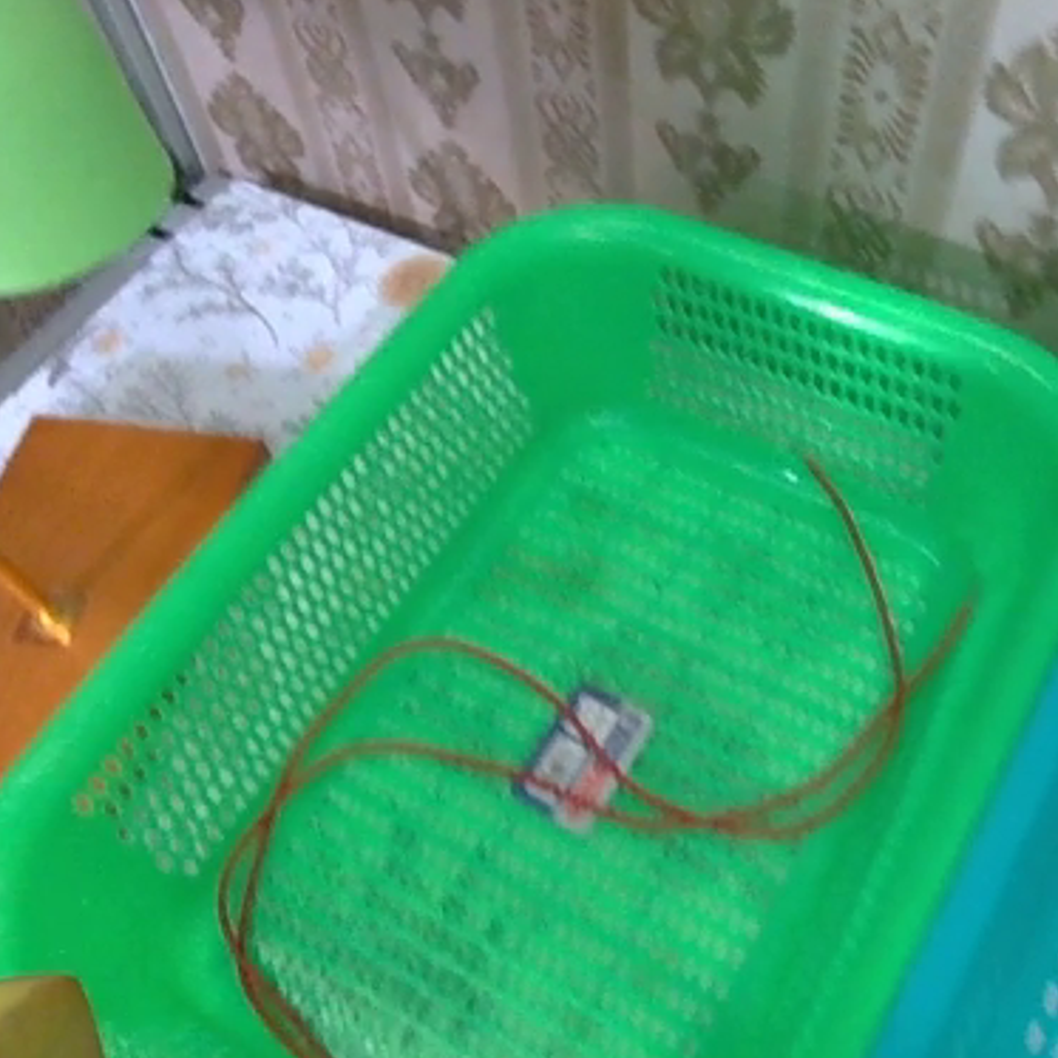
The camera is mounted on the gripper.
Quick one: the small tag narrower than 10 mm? no
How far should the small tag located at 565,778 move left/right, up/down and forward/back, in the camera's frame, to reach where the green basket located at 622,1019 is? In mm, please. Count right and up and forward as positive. [21, -77, -43]
